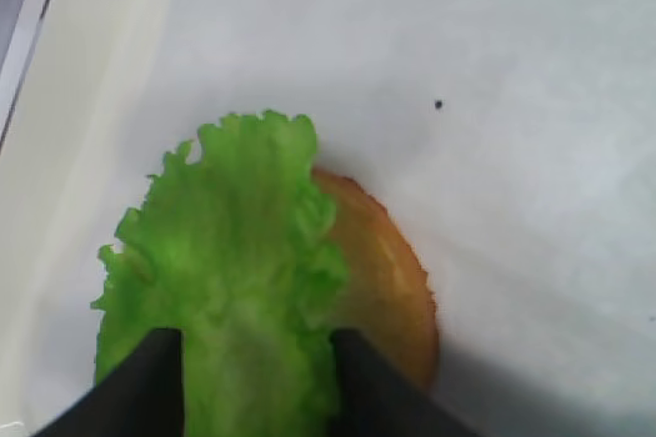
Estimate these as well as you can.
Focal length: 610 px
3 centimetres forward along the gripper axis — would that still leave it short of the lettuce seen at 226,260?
Nope

